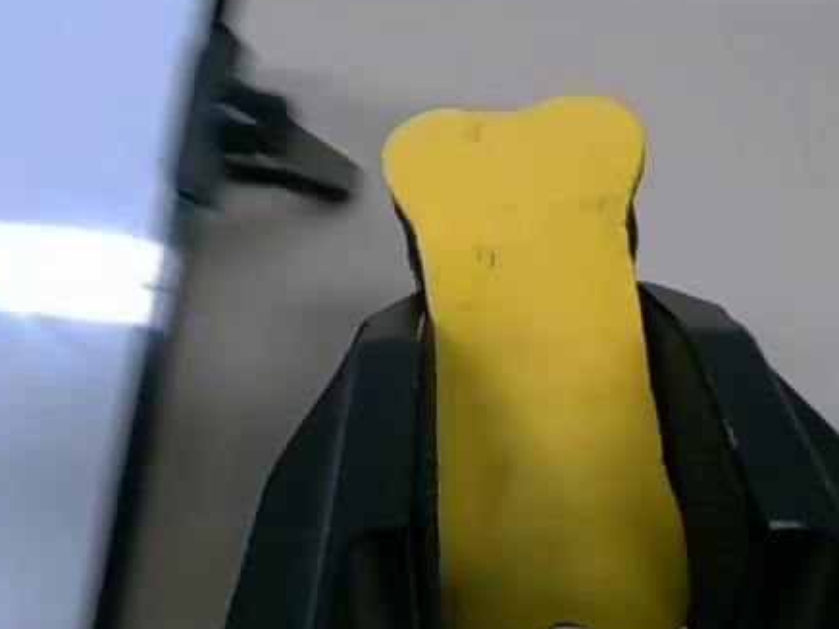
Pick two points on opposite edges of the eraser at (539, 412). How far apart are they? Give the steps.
Actual size ≈ 6.3 cm
Edge pixels: (508, 112), (561, 625)
Apparent size = √((561 - 508)² + (625 - 112)²) = 516 px
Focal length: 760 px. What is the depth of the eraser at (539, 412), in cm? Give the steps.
Distance from the camera = focal length · actual size / apparent size = 760 · 6.3 / 516 = 9.3 cm
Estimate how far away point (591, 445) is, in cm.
8.0
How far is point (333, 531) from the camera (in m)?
0.061
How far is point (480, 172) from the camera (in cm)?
10.0
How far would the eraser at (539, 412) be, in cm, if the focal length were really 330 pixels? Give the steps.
Distance from the camera = focal length · actual size / apparent size = 330 · 6.3 / 516 = 4.0 cm
